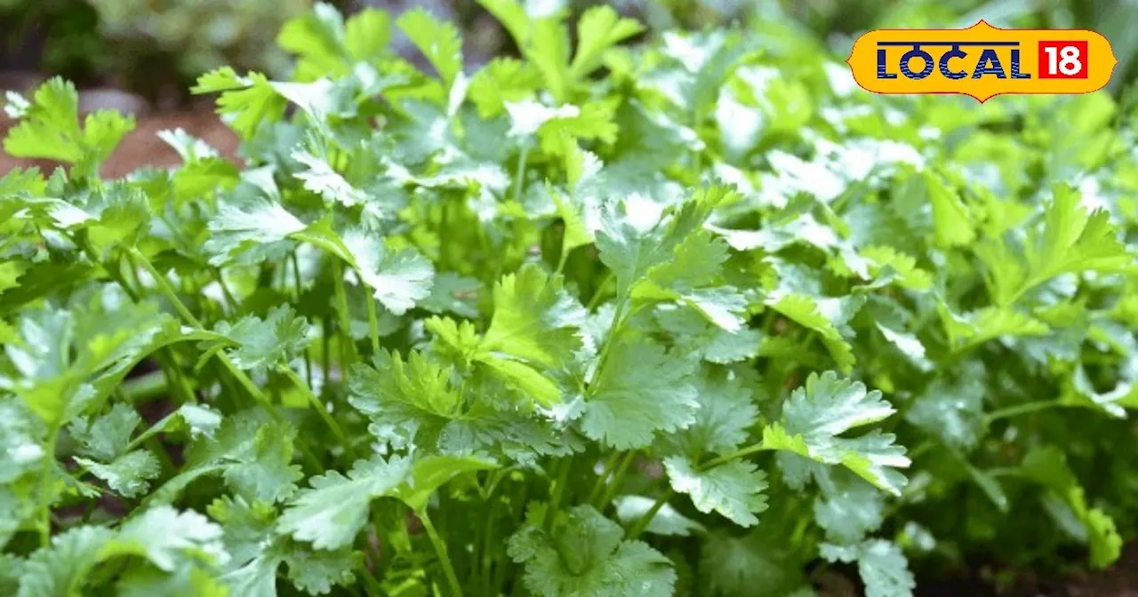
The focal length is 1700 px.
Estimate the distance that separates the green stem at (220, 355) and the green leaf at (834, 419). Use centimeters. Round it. 18 centimeters.
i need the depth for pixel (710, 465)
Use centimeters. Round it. 51 centimeters.
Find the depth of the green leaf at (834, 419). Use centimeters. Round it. 50 centimeters.
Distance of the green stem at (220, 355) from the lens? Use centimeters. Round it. 50 centimeters.
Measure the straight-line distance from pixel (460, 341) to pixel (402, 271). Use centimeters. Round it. 3 centimeters.
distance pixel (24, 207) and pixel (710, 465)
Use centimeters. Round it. 22 centimeters.
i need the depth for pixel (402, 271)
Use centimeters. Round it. 50 centimeters.
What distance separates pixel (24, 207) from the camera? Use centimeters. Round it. 50 centimeters.
